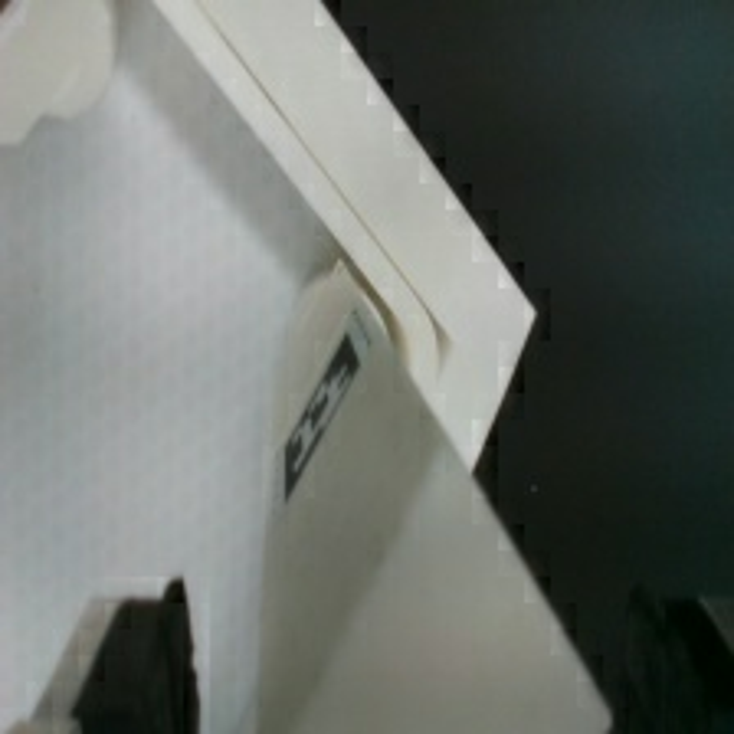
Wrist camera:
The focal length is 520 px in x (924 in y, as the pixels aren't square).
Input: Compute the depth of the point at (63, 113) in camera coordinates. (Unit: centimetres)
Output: Roughly 15.0 centimetres from the viewpoint.
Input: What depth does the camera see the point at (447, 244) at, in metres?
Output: 0.162 metres.
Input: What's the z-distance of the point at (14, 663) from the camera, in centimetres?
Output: 17.6 centimetres, roughly.
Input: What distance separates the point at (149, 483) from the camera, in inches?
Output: I'd estimate 7.0 inches.
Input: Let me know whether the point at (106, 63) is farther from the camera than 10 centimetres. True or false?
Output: True
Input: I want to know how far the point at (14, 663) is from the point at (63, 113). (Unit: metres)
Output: approx 0.107 metres
